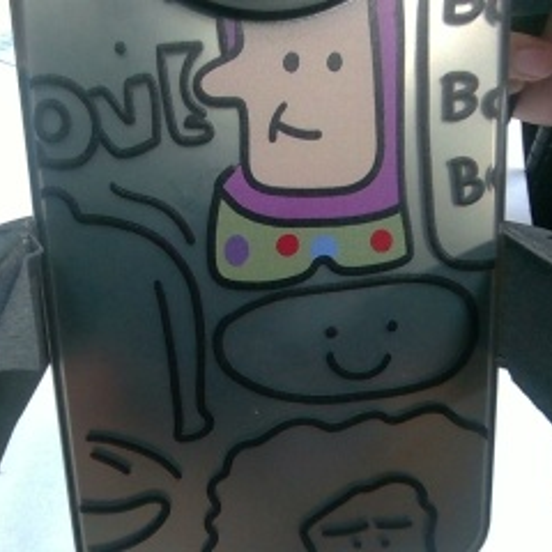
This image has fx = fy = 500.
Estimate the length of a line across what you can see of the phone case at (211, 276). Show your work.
Actual span ≈ 7.4 cm
Opposite edges: (47, 276), (491, 276)
Apparent span = 491 − 47 = 444 px
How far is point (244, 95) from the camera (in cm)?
7.3
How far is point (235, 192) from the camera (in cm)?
7.6
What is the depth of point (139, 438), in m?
0.080
